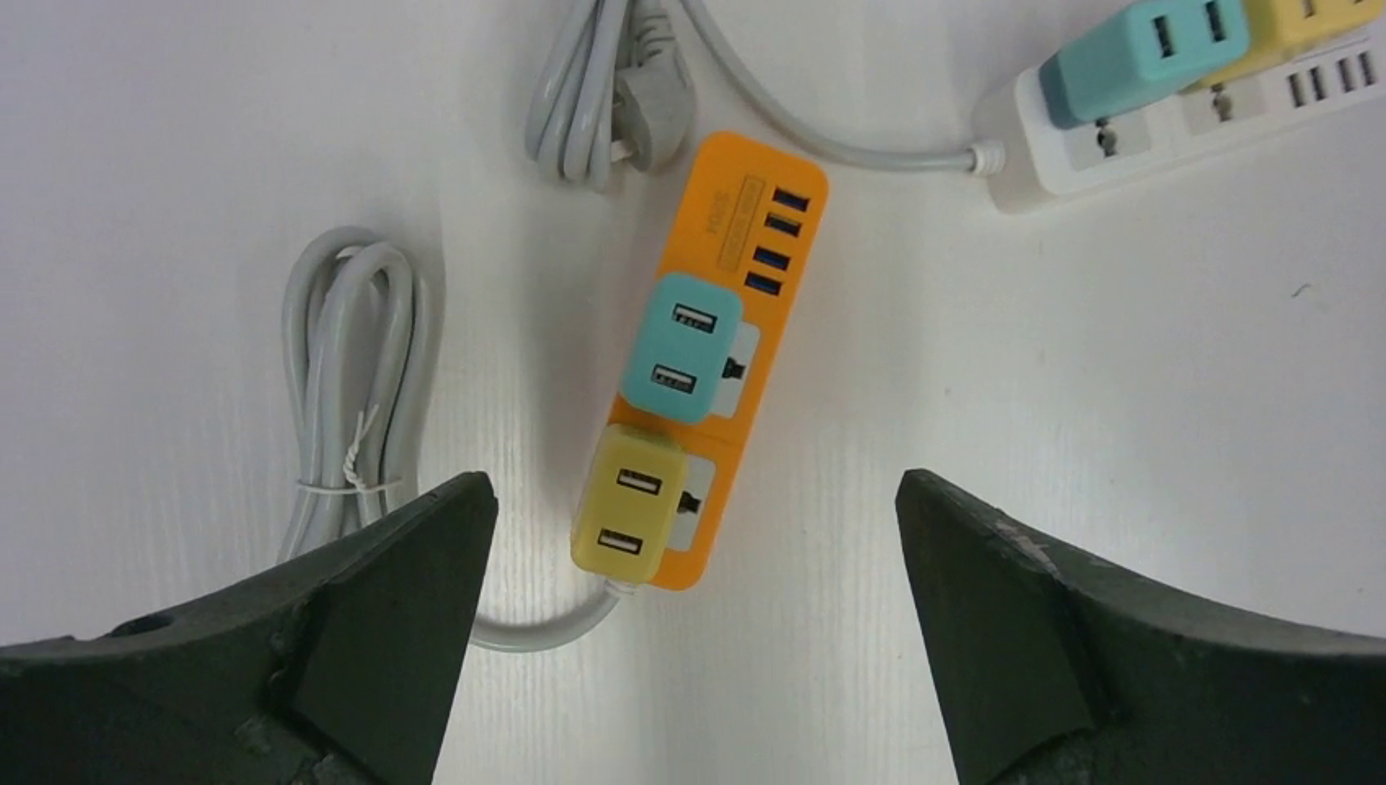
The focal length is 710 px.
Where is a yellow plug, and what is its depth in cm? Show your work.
Location: (638, 475)
Edges: (606, 577), (651, 433)
Apparent size = √((651 - 606)² + (577 - 433)²) = 151 px
Physical size ≈ 4.3 cm
Depth = focal length × physical size / apparent size = 710 × 4.3 / 151 = 20.2 cm
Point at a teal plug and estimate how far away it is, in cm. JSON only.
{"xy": [1167, 41], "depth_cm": 21.4}
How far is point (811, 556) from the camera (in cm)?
28.3
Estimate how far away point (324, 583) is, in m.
0.087
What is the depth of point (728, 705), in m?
0.282
